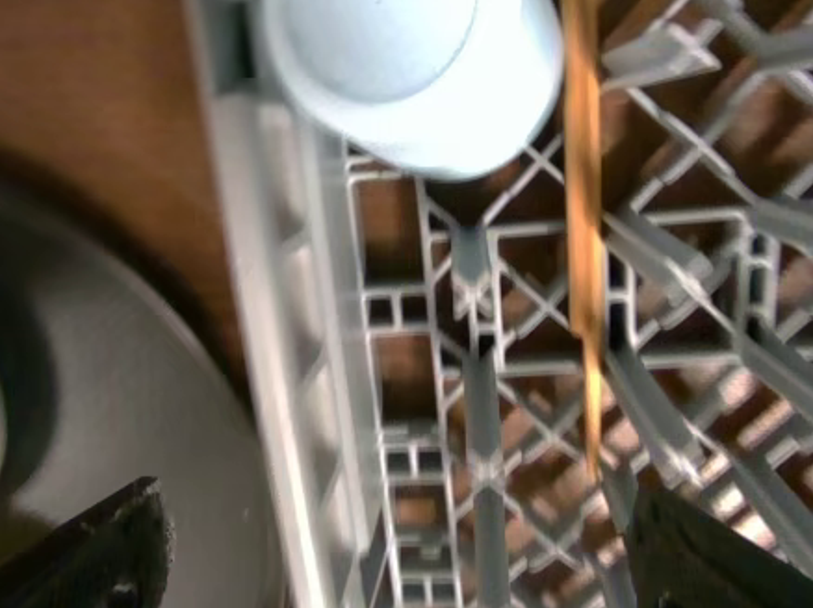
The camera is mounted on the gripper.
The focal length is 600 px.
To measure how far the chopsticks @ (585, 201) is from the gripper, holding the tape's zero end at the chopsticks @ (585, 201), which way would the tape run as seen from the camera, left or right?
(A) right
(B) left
B
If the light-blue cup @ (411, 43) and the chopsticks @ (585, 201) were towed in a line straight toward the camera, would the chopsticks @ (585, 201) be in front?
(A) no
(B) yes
A
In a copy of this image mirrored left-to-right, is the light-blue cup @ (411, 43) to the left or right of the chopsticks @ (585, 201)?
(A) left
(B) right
B
